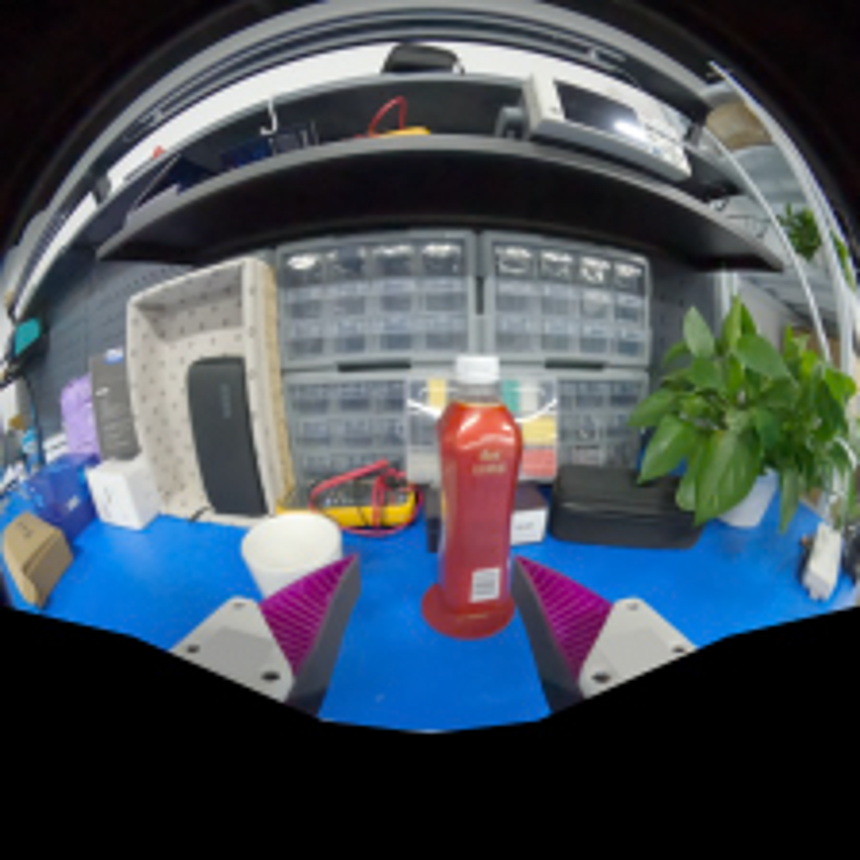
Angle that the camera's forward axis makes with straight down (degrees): 74°
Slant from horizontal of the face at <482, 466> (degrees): 87°
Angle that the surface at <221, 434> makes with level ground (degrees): 88°
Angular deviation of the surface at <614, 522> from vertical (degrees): 6°
